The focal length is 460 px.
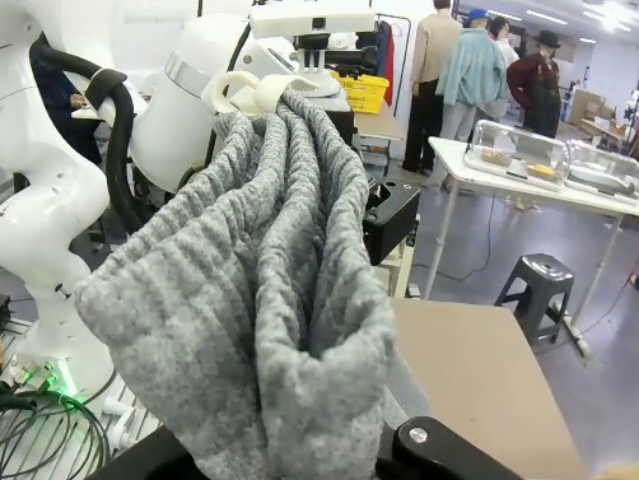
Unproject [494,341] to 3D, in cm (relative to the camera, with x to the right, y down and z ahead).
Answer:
(33.0, 19.2, 81.5)

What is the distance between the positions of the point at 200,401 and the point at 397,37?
432.0cm

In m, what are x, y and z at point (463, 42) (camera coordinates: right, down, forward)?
(1.177, -1.590, 3.378)

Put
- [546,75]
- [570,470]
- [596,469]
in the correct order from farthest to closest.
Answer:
[546,75] > [596,469] > [570,470]

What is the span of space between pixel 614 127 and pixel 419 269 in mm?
3697

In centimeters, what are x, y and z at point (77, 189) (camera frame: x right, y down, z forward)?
(-36.7, -7.7, 63.1)

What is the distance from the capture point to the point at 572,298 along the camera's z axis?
2.595 meters

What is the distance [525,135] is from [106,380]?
1.777m

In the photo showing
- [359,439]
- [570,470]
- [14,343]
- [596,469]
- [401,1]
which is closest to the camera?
[359,439]

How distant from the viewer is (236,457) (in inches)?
2.98

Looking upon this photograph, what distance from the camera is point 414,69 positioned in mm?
3954

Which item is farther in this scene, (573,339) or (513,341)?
(573,339)

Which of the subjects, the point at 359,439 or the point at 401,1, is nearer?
the point at 359,439

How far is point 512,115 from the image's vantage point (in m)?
3.775

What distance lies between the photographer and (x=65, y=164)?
2.063ft

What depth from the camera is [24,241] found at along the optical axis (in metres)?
0.551

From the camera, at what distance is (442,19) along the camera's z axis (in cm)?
368.6

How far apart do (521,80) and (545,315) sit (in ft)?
6.858

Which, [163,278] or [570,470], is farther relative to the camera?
[570,470]

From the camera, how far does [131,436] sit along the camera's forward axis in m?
0.687

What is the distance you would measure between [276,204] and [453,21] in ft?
14.010

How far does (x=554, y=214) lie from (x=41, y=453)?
4.195 meters

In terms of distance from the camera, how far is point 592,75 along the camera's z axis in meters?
4.801
